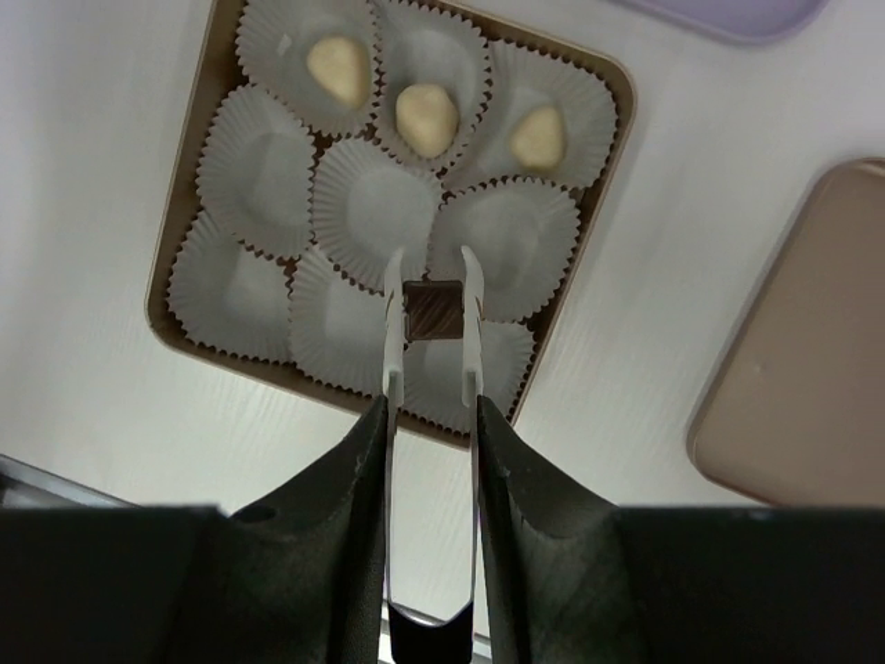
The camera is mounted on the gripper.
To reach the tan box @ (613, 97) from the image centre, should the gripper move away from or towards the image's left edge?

away from

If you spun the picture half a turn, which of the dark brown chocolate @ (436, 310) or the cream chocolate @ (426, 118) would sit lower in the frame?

the cream chocolate

